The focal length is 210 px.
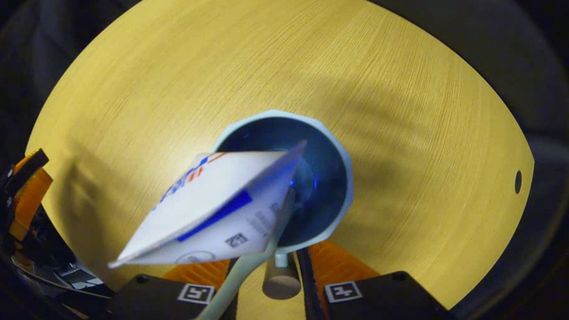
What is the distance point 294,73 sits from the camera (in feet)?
0.740

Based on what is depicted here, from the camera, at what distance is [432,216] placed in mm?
207

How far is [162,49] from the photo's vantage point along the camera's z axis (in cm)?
22.5

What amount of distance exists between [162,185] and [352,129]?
0.764 feet

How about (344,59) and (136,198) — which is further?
(344,59)

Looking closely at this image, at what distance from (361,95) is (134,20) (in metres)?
0.472

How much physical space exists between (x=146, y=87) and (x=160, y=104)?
45mm

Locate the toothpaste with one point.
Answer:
[215, 207]

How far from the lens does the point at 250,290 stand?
196 mm

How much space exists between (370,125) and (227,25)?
0.259 metres

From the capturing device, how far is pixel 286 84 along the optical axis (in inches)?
8.80

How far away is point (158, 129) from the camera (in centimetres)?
21.6

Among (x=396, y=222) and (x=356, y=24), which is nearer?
(x=396, y=222)

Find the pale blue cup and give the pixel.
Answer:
[330, 169]

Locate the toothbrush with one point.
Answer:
(217,302)

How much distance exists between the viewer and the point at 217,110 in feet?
0.719

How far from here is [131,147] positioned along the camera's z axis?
0.213m

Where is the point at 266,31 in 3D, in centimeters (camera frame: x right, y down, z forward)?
(-2.2, -20.4, 23.3)

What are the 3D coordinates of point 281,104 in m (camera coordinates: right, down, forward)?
(-0.003, -0.071, 0.221)
